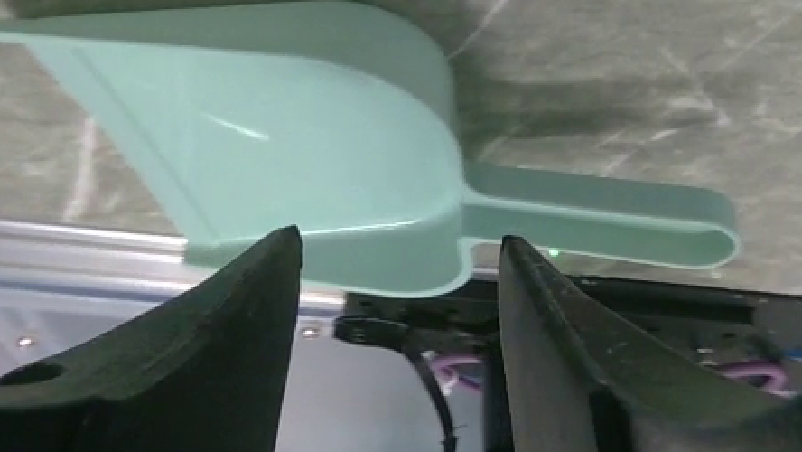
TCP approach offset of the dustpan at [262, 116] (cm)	7.6
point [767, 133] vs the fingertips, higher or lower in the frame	higher
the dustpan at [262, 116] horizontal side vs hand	left
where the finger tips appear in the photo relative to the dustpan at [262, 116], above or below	below
